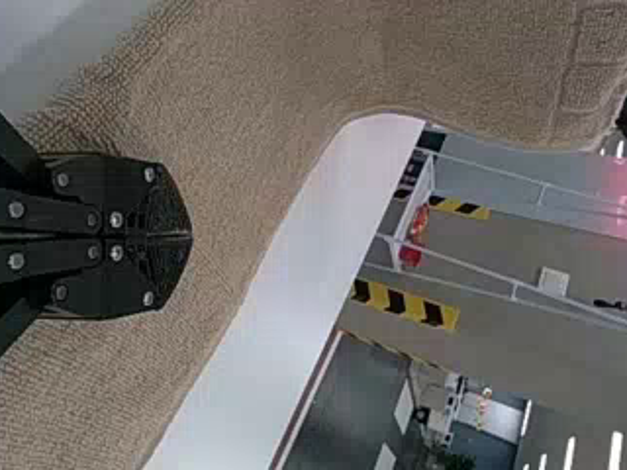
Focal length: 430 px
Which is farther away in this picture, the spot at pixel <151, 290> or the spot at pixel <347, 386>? The spot at pixel <347, 386>
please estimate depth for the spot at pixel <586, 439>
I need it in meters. 6.34 m
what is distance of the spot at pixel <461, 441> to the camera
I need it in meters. 12.29 m
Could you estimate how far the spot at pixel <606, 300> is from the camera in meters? 1.84 m
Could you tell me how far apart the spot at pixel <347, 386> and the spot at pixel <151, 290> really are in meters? 3.73 m
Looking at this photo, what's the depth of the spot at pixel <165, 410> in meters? 0.24 m
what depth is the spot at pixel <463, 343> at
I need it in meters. 2.10 m
